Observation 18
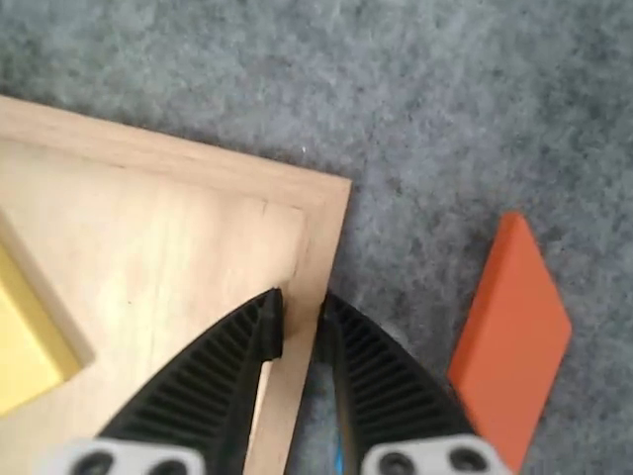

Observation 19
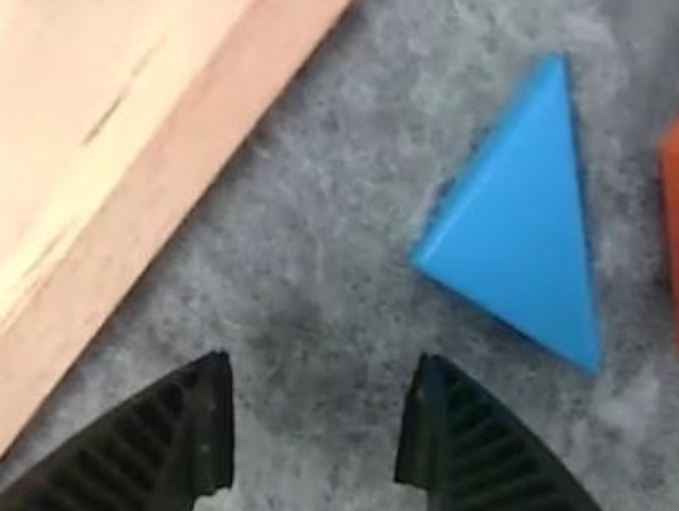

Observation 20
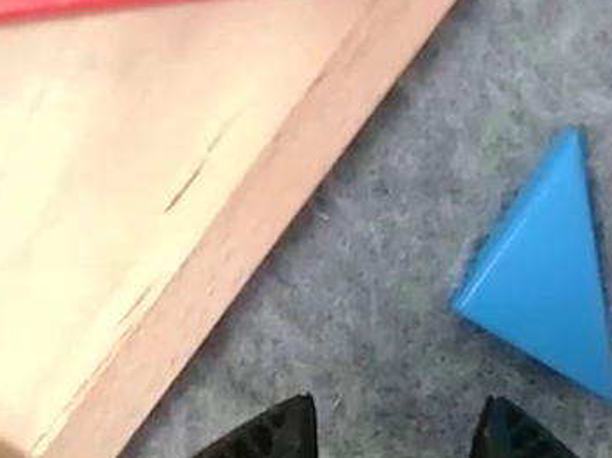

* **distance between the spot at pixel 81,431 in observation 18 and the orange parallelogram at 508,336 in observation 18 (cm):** 11.9
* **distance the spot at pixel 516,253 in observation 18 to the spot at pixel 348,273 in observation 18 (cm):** 4.3
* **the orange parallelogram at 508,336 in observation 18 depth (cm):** 11.6
